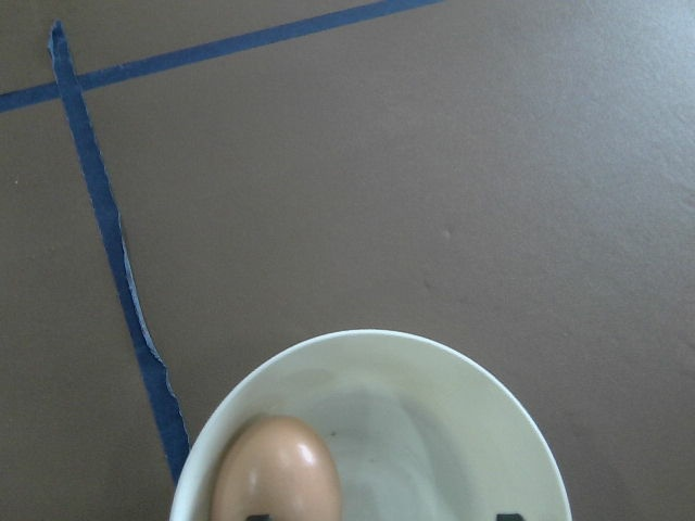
What's the distance to pixel (21,179) from the camera position in inches? -> 8.8
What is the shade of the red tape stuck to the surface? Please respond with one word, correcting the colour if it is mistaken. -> Blue
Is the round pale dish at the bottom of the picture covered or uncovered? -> Uncovered at the top
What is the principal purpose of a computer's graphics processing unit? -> A graphics processing unit chiefly performs the parallel calculations needed to render images and video.
Measure the egg at (274,479) to pixel (602,341), straight line. Report lengths in inches. -> 6.2
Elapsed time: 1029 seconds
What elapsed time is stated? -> The stated elapsed time is 1029 seconds.
So how far away from us is the egg at (274,479) in this picture in inches? -> 6.2
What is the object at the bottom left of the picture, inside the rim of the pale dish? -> It is a brown egg.
Please compare pixel (602,341) and pixel (253,455) and say which is nearer to the camera. -> pixel (253,455)
